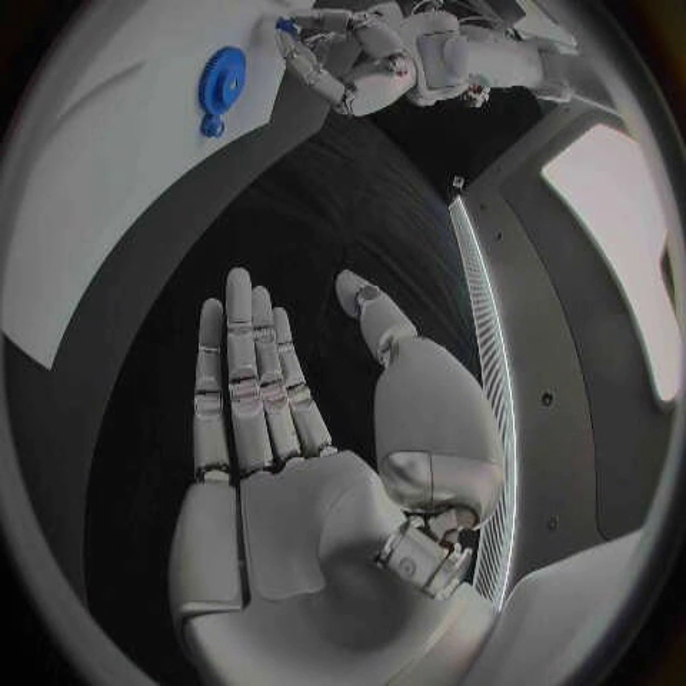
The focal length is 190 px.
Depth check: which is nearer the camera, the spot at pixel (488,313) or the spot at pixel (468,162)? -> the spot at pixel (488,313)
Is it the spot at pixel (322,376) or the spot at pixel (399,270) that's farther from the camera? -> the spot at pixel (399,270)
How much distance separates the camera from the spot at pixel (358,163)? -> about 1.187 m
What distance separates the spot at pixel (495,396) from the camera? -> about 1.161 m
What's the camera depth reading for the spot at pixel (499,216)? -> about 1.453 m
